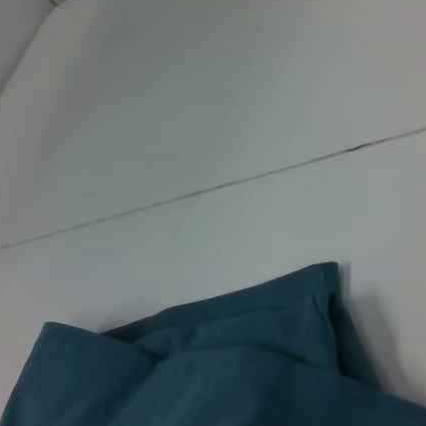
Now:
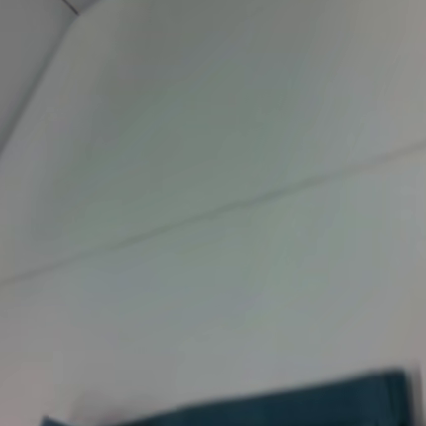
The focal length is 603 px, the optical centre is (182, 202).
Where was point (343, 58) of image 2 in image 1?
[262, 83]
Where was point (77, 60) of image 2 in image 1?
[51, 52]
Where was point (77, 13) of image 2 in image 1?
[55, 4]
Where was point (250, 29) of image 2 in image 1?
[197, 45]
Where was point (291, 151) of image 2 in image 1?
[212, 161]
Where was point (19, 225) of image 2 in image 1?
out of view
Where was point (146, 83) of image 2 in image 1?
[108, 83]
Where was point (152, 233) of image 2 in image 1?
[97, 223]
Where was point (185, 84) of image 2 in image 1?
[139, 89]
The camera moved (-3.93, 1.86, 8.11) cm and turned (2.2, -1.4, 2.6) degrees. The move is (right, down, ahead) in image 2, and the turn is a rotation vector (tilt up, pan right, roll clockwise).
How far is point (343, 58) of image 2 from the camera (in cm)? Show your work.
In image 1: (262, 83)
Lens distortion: small
With the camera's turn undone = (262, 83) rotated by (-2.2, 1.4, -2.6) degrees = (271, 103)
Shift in x = 271 - 343 = -72 px
Pixels from centre = 271 - 182 = 89 px
Depth = (focal length × move right - pixels from centre × move ahead) / shift = (603 × (-3.93) - 89 × 8.11) / (-72) = (-2369.79 - 721.79) / (-72) = -3091.58 / (-72) = 42.9 cm
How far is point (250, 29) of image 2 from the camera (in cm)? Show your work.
In image 1: (197, 45)
Lens distortion: small
With the camera's turn undone = (197, 45) rotated by (-2.2, 1.4, -2.6) degrees = (205, 69)
Shift in x = 205 - 250 = -45 px
Pixels from centre = 205 - 182 = 23 px
Depth = (focal length × move right - pixels from centre × move ahead) / shift = (603 × (-3.93) - 23 × 8.11) / (-45) = (-2369.79 - 186.53) / (-45) = -2556.32 / (-45) = 56.8 cm
